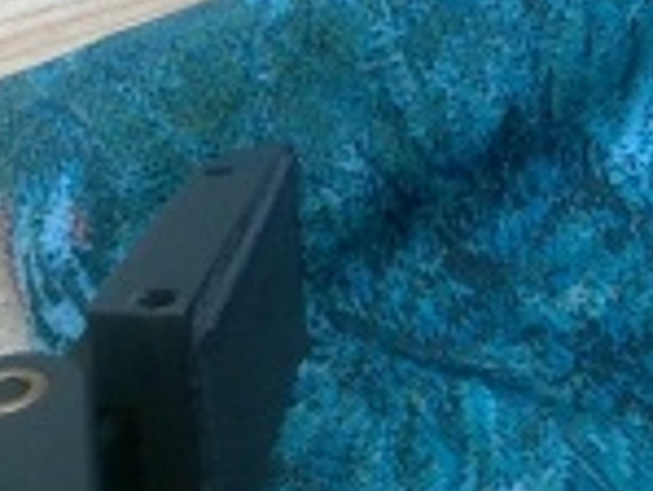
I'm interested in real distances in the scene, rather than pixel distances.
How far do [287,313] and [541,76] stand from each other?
37 millimetres

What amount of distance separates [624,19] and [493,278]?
0.109 ft

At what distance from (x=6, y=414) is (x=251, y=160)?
0.109 ft

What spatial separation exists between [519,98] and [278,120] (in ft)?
0.083

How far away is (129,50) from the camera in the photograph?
100 millimetres

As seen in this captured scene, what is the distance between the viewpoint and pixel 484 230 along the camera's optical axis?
9.8cm

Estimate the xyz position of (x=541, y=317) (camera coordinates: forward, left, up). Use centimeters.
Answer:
(9.3, -2.2, -0.7)

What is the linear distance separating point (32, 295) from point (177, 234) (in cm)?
2.2

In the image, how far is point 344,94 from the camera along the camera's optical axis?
9.7 centimetres

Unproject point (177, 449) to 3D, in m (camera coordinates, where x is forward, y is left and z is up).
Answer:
(0.073, 0.011, -0.015)

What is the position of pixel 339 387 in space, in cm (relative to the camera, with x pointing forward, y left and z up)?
(9.1, -0.2, -1.3)

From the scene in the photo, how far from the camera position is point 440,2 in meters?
0.097

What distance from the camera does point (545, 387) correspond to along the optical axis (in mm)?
89

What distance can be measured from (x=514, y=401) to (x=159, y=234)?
0.036 metres

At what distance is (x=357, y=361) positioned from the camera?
93mm

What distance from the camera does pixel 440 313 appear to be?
0.095 metres

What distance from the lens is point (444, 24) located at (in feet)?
0.318

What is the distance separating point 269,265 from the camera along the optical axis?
0.275 feet
